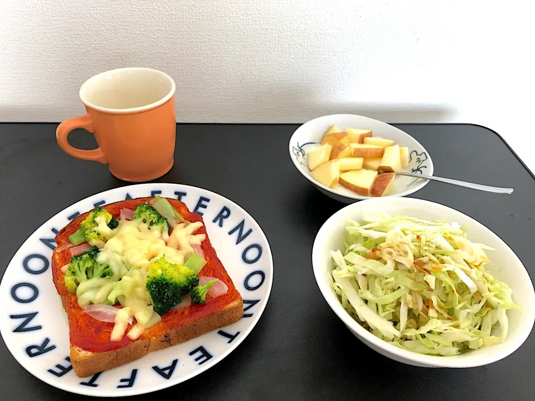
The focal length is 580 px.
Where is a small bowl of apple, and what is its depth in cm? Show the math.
Location: (358, 157)
Edges: (289, 145), (432, 170)
Apparent size = √((432 − 289)² + (170 − 145)²) = 145 px
Real size ≈ 12.9 cm
Distance from the camera = focal length × real size / apparent size = 580 × 12.9 / 145 = 51.6 cm
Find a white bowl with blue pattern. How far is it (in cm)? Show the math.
Location: (378, 128)
Edges: (290, 140), (432, 166)
Apparent size = √((432 − 290)² + (166 − 140)²) = 144 px
Real size ≈ 13.3 cm
Distance from the camera = focal length × real size / apparent size = 580 × 13.3 / 144 = 53.6 cm
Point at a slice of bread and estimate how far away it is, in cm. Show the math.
Location: (154, 338)
Edges: (68, 323), (234, 288)
Apparent size = √((234 − 68)² + (323 − 288)²) = 170 px
Real size ≈ 11.0 cm
Distance from the camera = focal length × real size / apparent size = 580 × 11.0 / 170 = 37.5 cm
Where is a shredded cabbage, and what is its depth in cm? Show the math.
Location: (419, 285)
Edges: (331, 252), (508, 325)
Apparent size = √((508 − 331)² + (325 − 252)²) = 191 px
Real size ≈ 12.6 cm
Distance from the camera = focal length × real size / apparent size = 580 × 12.6 / 191 = 38.3 cm
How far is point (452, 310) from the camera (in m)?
0.380
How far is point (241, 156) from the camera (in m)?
0.549
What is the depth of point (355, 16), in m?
0.529
